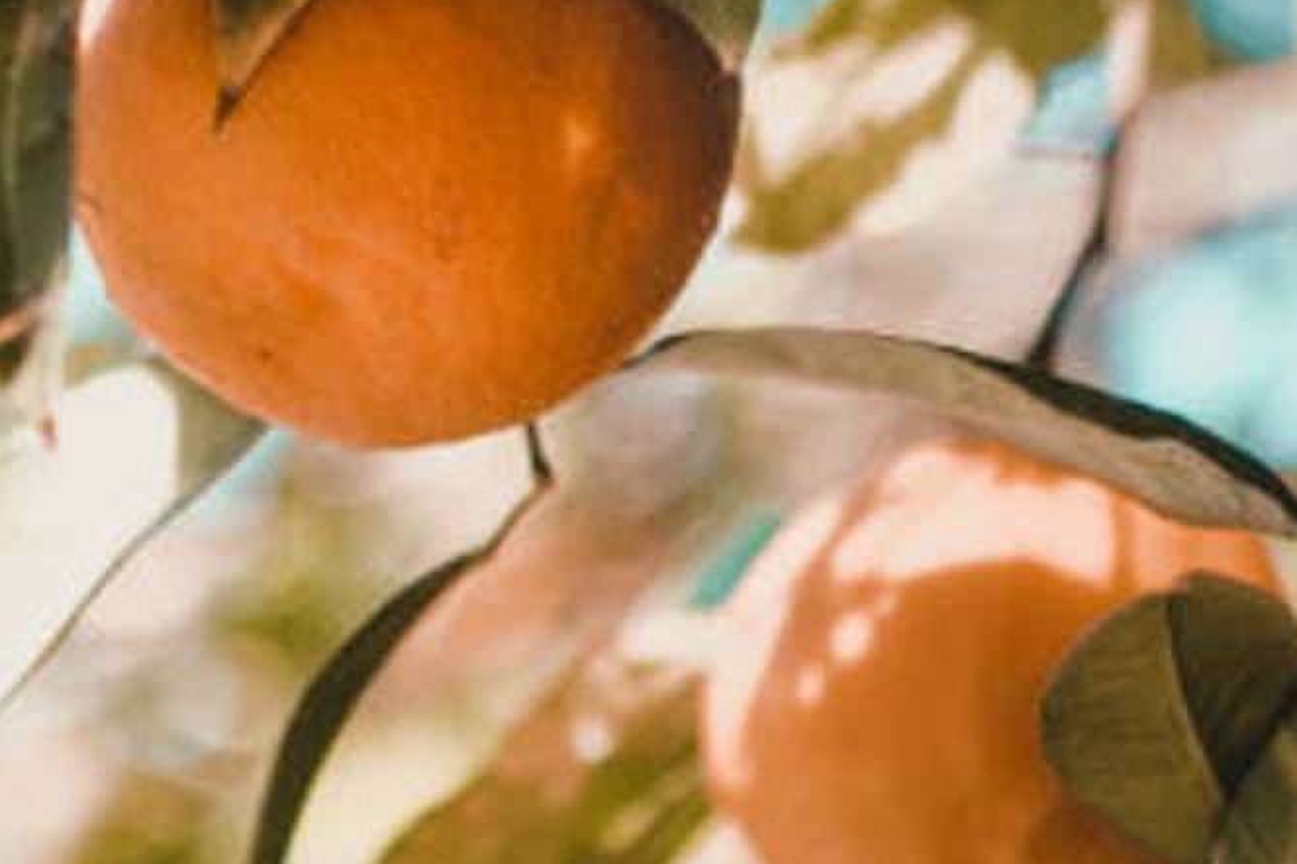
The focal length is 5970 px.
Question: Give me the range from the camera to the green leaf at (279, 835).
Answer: 66.8 cm.

